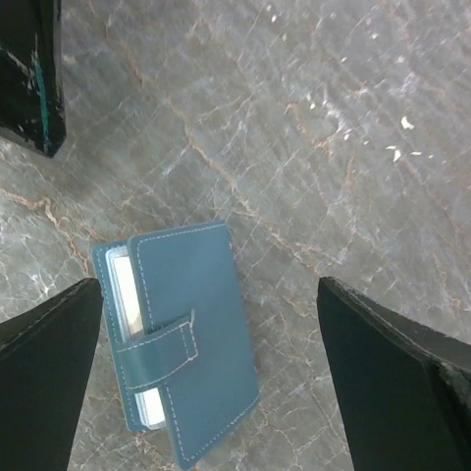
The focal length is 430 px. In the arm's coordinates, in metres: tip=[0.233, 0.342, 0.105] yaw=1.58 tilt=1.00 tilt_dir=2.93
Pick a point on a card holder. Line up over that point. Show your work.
Card holder: pixel (184, 363)
Going straight down, the gripper lands at: (179, 282)
Offset right in the picture ≈ 0.002 m
Offset up in the picture ≈ -0.035 m
Picture right, in the arm's axes = (cos(yaw), sin(yaw)) = (cos(1.58), sin(1.58)) = (-0.009, 1.000)
Picture up, in the arm's axes = (-sin(yaw), cos(yaw)) = (-1.000, -0.009)
Move = offset right * picture right + offset up * picture up = 0.002 * (-0.009, 1.000) + (-0.035) * (-1.000, -0.009) = (0.035, 0.002) m
New position = tip + move = (0.233, 0.342) + (0.035, 0.002) = (0.268, 0.344) m
Length of the move = sqrt(0.035^2 + 0.002^2) = 0.035 m
Lined up before the move (within 0.02 m)? 0.035 >= 0.02, so no
